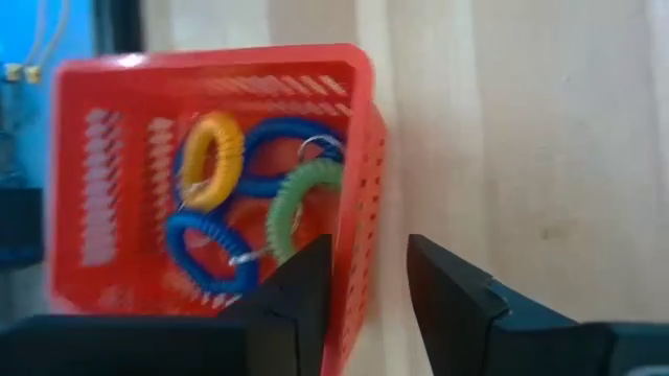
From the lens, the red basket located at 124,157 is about 17 centimetres away.
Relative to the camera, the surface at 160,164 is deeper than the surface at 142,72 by 6 centimetres.
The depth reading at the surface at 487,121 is 12 centimetres.
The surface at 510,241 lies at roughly 12 centimetres from the camera.
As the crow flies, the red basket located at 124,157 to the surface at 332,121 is 11 centimetres.
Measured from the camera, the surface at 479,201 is 12 centimetres away.
